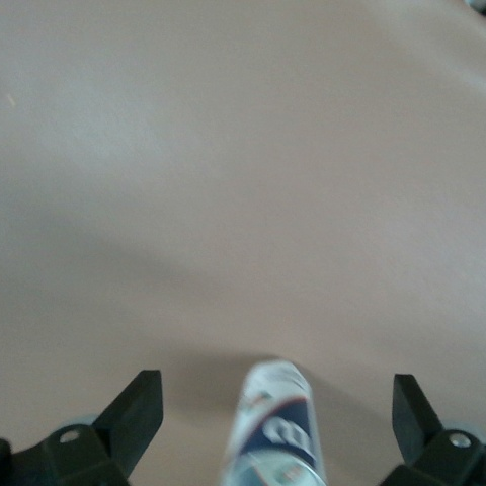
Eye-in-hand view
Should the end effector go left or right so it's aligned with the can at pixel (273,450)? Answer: left
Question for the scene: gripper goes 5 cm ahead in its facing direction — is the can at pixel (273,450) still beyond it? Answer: yes
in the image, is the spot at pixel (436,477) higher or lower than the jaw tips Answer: lower
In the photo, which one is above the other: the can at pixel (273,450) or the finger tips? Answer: the finger tips
